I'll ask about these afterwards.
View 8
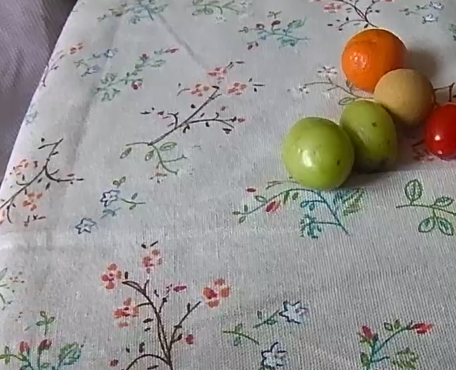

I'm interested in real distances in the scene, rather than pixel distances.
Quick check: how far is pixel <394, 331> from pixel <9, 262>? Somewhere around 171 millimetres.
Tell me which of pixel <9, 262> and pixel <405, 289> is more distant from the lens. pixel <9, 262>
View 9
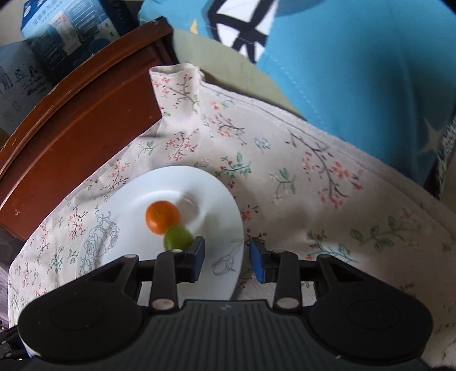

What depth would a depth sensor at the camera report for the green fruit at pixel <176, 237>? About 148 millimetres.
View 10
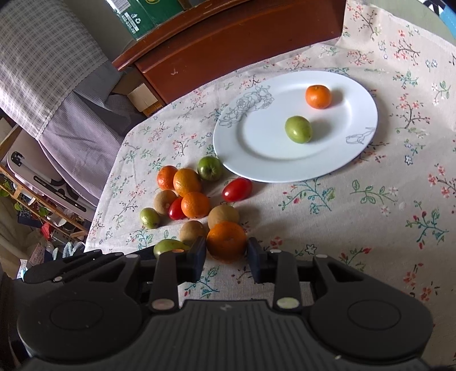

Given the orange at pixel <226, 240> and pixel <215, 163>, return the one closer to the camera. The orange at pixel <226, 240> sits closer.
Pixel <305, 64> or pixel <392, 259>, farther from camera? Pixel <305, 64>, by depth.
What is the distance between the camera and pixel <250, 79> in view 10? 330 millimetres or so.
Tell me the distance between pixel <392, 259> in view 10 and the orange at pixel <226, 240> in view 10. It comes to 127 millimetres.
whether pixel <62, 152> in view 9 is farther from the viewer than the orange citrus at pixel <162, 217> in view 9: Yes.
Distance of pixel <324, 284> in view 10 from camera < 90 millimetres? Yes.
